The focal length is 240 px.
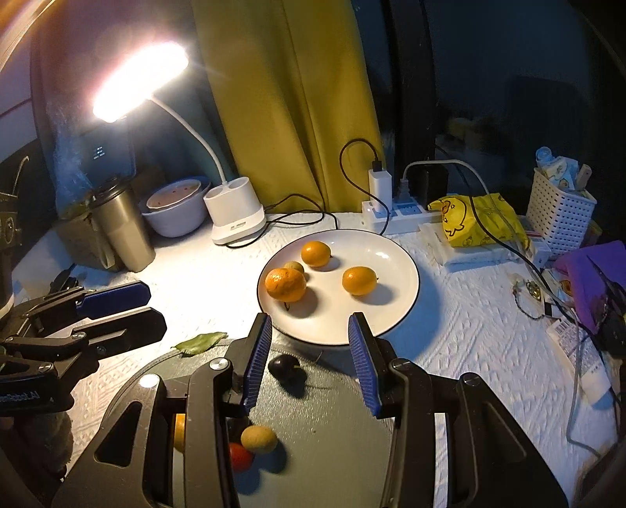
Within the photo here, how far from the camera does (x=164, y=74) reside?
7.42 inches

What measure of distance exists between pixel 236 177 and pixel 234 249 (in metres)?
0.15

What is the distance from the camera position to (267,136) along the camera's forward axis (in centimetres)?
35.0

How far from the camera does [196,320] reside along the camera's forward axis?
26.9 centimetres

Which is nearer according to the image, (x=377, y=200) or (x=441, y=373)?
(x=441, y=373)

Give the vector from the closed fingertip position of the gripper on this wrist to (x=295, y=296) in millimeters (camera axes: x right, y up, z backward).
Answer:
(-17, -7, -123)

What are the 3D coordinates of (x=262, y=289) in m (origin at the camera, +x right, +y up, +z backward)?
(-0.053, -0.038, -0.265)

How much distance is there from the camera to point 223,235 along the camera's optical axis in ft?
1.29

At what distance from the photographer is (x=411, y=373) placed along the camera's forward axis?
0.07 m

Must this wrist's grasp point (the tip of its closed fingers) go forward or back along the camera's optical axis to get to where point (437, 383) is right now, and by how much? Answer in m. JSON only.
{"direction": "back", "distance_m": 0.058}

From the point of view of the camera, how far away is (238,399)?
67 mm

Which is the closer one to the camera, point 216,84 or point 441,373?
point 441,373

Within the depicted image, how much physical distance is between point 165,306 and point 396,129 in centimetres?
46.7

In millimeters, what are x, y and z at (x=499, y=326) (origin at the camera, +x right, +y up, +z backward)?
(204, -77, -194)

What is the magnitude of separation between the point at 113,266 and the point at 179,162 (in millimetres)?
270

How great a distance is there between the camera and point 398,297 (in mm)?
247

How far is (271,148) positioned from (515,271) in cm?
41.7

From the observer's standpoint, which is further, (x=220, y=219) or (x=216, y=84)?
(x=220, y=219)

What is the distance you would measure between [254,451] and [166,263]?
34.9 cm

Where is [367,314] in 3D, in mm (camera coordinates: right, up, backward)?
(59, -62, -240)

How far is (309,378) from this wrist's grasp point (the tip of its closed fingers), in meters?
0.10

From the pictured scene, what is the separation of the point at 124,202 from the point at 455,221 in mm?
491

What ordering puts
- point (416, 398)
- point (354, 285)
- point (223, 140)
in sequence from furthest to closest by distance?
point (223, 140) → point (354, 285) → point (416, 398)

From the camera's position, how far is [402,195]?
0.37 meters

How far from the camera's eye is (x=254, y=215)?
42.3 centimetres

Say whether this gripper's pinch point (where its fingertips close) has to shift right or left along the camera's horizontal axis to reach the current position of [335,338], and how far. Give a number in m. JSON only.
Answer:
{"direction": "right", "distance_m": 0.023}

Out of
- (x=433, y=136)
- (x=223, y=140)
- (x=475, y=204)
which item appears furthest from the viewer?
(x=223, y=140)
